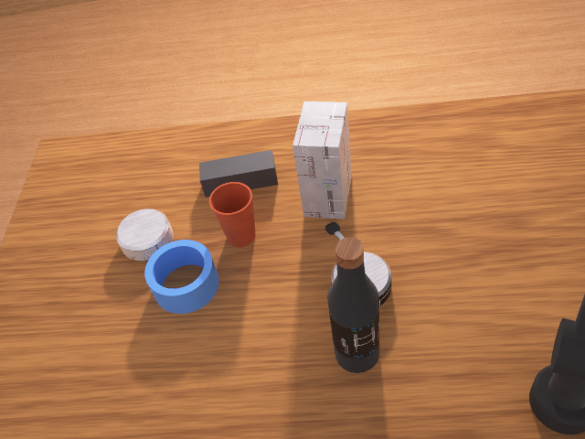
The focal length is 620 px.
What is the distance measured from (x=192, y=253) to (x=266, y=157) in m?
0.213

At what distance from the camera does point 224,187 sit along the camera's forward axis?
93.2 cm

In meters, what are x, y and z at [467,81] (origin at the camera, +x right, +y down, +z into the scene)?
(0.734, -0.577, 2.584)

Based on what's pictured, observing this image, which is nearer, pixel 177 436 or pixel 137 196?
pixel 177 436

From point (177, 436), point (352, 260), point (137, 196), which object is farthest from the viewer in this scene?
point (137, 196)

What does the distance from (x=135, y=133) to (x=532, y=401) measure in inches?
32.37

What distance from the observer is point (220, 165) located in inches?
40.55

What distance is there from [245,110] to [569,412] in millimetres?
2110

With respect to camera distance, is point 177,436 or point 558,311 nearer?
point 177,436

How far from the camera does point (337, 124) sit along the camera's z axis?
887mm

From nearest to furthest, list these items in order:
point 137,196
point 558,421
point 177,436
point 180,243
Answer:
point 558,421 → point 177,436 → point 180,243 → point 137,196

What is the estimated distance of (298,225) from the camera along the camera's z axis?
980mm

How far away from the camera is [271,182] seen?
1036 millimetres

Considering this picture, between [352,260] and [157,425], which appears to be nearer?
[352,260]

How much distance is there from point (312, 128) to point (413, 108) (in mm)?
315

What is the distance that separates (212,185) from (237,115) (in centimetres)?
164.3

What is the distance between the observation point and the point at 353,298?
0.688 meters

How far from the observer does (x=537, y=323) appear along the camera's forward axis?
823 millimetres

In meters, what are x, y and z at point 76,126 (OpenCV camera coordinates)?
(-0.946, -0.406, 2.696)

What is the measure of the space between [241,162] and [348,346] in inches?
15.80

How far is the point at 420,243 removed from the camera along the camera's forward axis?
92.9 centimetres

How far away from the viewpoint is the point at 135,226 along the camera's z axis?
0.972m

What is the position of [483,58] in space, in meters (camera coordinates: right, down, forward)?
(0.830, -0.695, 2.669)
